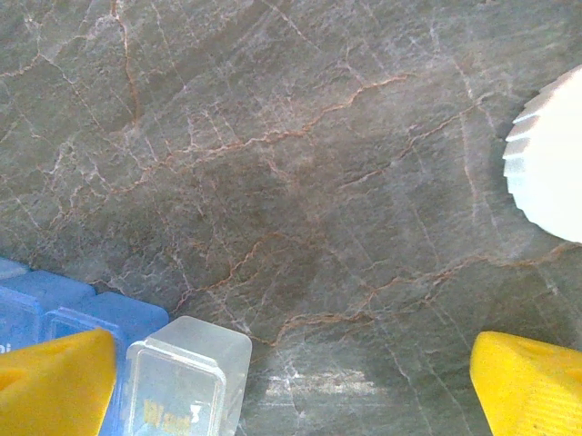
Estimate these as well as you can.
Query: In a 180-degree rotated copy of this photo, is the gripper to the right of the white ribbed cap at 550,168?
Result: yes
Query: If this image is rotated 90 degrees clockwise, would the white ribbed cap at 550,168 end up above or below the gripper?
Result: below
